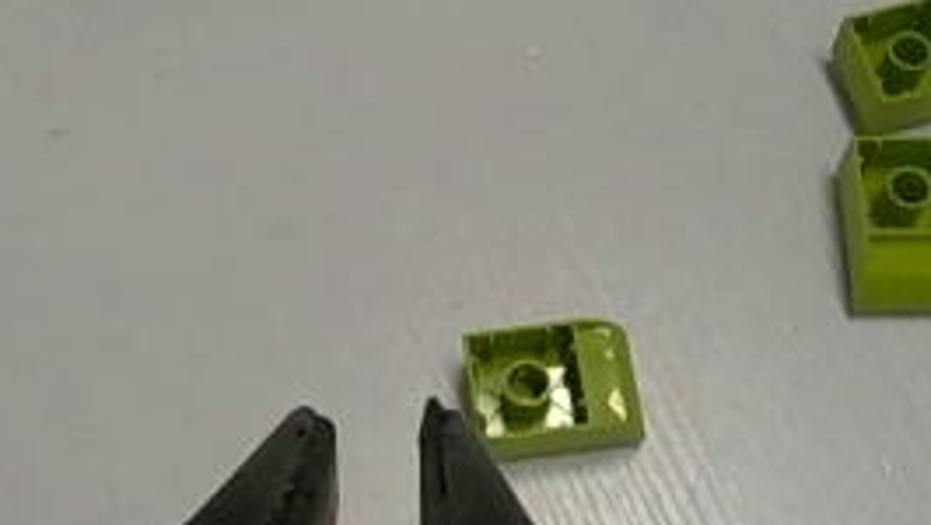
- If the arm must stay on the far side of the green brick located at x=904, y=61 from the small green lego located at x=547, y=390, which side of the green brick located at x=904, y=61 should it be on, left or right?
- right
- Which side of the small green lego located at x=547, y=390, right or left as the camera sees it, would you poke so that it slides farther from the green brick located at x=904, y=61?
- right
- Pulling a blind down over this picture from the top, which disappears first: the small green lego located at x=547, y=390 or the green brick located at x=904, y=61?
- the green brick
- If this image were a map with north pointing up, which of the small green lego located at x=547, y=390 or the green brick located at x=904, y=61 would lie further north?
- the green brick
